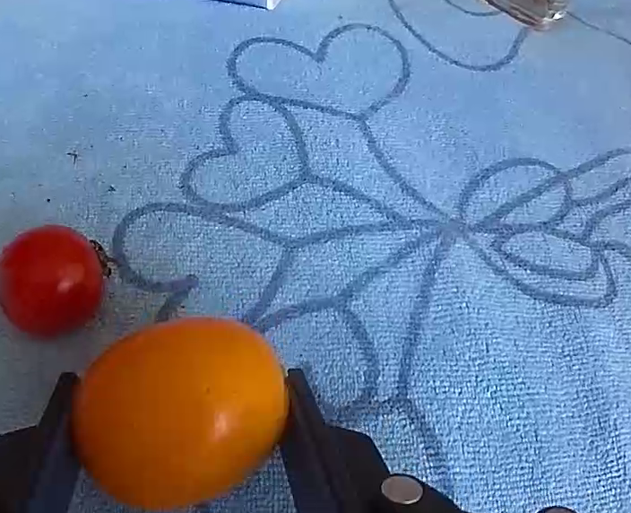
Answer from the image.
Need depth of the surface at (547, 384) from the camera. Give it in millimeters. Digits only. 142
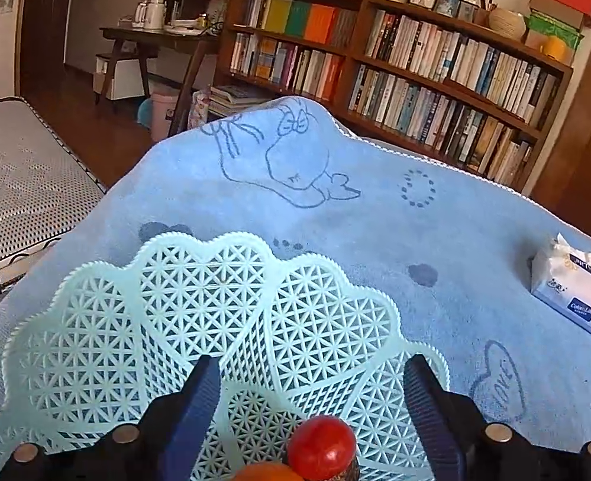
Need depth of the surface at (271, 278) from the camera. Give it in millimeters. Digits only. 188
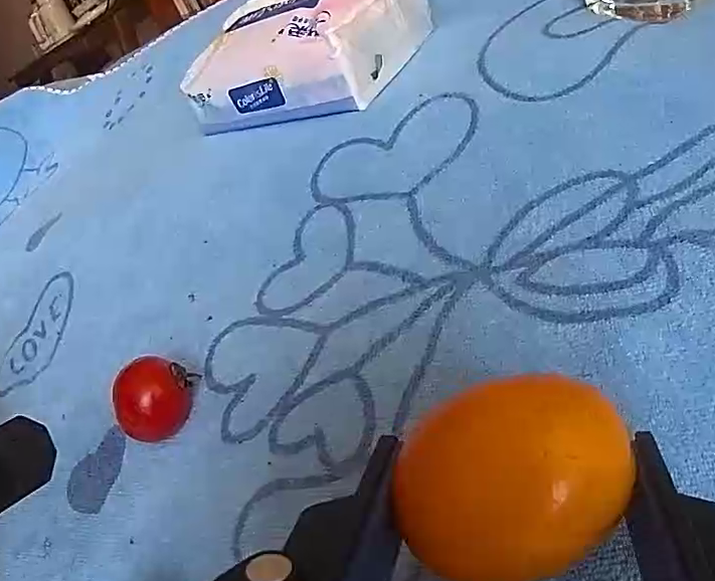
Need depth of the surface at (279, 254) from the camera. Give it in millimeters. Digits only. 244
